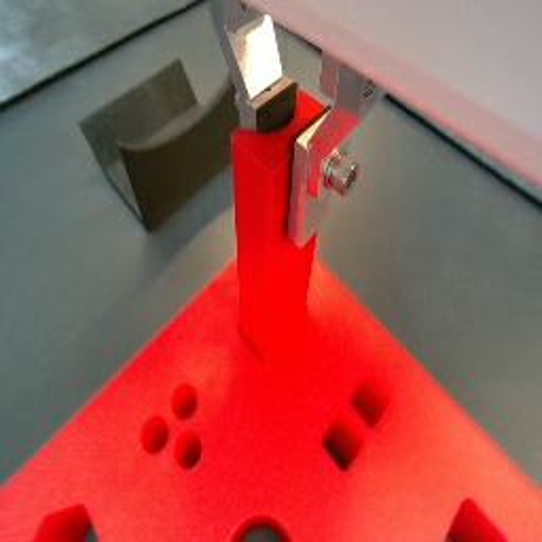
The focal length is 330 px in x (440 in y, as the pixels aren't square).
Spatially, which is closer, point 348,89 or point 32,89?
point 348,89

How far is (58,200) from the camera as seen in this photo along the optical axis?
31.7 centimetres

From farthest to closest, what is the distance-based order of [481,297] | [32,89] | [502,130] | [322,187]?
[32,89] → [481,297] → [322,187] → [502,130]

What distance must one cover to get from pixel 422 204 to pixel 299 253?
209mm

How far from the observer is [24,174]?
33.2cm

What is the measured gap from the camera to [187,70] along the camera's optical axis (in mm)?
411

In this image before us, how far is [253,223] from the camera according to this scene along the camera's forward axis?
0.142m

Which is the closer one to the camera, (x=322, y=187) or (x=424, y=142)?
(x=322, y=187)

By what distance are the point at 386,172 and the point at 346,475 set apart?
0.794 feet

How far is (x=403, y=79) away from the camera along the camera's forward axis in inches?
2.64

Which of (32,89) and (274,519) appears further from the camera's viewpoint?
(32,89)

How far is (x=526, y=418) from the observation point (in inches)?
9.22

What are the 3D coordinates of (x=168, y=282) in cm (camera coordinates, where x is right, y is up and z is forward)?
(-8.1, -0.6, 27.9)

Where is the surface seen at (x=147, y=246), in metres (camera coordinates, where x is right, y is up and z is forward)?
(-0.105, 0.018, 0.295)

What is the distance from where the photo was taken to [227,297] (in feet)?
0.711

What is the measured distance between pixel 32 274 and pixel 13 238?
0.041 m

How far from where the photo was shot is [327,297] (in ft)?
0.712

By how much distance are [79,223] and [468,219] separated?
366 millimetres

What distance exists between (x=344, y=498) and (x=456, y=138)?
1.038 feet

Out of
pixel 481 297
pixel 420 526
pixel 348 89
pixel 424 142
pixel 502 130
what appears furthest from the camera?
pixel 424 142

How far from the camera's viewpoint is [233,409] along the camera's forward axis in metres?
0.186

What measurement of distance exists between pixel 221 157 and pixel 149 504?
0.233m

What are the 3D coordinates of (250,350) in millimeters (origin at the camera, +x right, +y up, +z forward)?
(-8, -35, 201)
